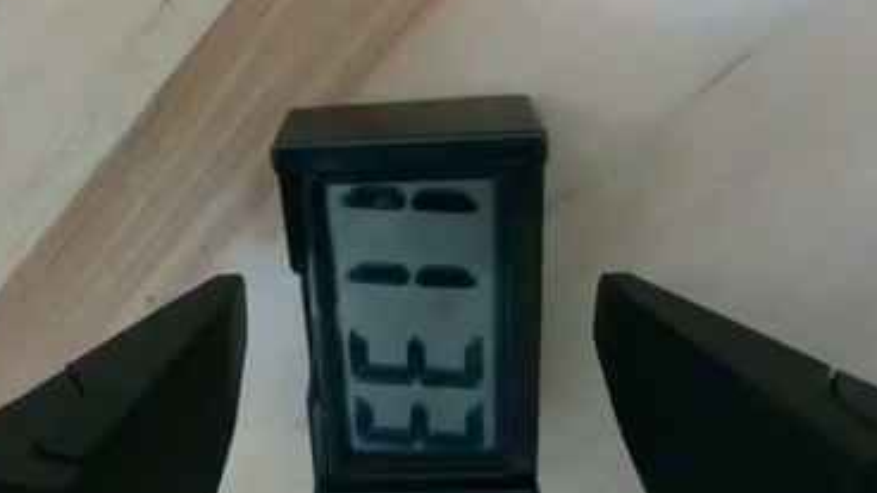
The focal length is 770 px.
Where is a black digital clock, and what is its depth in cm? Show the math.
Location: (413, 315)
Endpoints: (303, 306), (539, 306)
Span in the image = 539 - 303 = 236 px
Physical span ≈ 3.0 cm
Distance from the camera = focal length * physical span / span in the image = 770 * 3.0 / 236 = 9.8 cm
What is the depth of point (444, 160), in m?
0.089
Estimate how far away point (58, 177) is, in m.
0.114
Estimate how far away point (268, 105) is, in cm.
10.7
